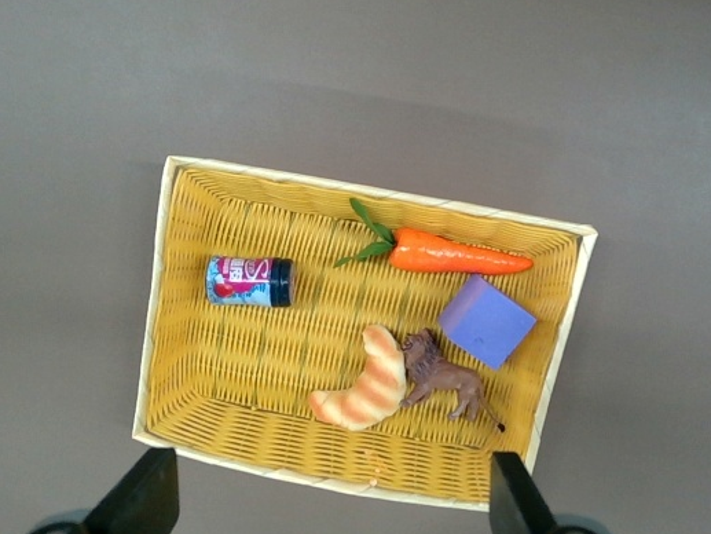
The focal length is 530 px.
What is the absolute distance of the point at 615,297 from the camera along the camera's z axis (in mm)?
535

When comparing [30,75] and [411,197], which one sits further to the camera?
[30,75]

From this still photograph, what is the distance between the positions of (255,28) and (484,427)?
0.463 metres

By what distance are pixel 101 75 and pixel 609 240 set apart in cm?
53.1

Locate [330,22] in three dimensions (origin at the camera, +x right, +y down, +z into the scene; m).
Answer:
(-0.023, -0.233, 0.508)

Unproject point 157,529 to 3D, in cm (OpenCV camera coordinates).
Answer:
(-5.0, 6.7, 13.6)

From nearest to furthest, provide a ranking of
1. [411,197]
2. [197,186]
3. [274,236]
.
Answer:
[411,197] < [197,186] < [274,236]

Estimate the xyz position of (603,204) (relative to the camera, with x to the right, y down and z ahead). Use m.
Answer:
(0.247, -0.063, 0.522)

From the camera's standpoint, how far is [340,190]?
46.9cm

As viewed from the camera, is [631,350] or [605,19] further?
[631,350]

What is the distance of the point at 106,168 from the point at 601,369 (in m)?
0.548

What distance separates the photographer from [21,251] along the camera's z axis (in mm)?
558

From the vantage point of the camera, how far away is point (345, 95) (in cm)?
51.8

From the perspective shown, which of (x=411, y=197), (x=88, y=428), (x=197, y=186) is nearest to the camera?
(x=411, y=197)

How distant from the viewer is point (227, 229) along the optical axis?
1.764ft

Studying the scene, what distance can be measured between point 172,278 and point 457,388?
297mm

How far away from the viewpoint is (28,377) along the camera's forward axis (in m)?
0.580

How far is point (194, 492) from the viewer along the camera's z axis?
0.591 m

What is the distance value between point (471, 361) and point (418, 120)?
0.248m

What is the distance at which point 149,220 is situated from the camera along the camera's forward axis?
1.795 ft

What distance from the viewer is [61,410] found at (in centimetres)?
58.4

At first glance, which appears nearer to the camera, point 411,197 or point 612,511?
point 411,197

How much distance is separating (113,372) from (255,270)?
211 mm
